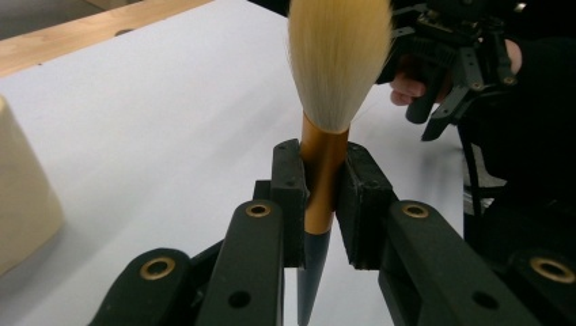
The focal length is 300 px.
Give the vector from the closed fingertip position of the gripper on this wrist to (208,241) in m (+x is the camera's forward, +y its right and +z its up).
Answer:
(0.128, -0.075, -0.061)

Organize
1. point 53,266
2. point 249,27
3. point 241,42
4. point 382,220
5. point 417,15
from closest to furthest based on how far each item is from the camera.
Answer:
1. point 382,220
2. point 53,266
3. point 417,15
4. point 241,42
5. point 249,27

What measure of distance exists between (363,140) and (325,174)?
0.967ft

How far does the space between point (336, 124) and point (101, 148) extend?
0.269 metres

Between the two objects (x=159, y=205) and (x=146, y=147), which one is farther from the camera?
(x=146, y=147)

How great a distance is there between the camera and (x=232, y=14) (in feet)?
1.754

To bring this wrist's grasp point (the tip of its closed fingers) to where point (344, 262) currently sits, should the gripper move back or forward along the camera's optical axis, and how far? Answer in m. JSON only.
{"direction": "forward", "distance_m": 0.144}

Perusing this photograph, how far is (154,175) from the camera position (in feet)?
0.883

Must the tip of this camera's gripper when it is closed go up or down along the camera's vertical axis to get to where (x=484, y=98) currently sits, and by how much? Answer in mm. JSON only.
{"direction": "up", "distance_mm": 47}

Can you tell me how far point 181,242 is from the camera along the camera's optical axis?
0.767 feet

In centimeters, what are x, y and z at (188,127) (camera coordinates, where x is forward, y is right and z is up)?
(32.1, -10.9, 4.0)

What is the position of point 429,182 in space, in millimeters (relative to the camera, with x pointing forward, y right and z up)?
(352, 170, -23)

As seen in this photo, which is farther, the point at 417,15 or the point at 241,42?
the point at 241,42

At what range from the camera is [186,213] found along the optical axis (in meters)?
0.251

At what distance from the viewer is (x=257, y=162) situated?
1.017 feet

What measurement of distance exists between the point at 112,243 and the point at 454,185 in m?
0.365

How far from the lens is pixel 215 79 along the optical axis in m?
0.391

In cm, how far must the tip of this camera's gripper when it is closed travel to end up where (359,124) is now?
30.3

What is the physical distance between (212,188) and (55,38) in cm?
34.4

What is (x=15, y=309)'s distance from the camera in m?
0.181

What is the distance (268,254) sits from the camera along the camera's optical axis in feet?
0.197

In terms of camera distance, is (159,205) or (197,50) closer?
(159,205)

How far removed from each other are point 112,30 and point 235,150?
318 mm

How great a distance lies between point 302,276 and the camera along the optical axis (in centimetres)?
12.8

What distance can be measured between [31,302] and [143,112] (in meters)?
0.197

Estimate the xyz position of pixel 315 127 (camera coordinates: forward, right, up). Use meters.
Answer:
(0.086, 0.008, 0.011)

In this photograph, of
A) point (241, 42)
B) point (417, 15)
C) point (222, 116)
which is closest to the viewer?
point (417, 15)
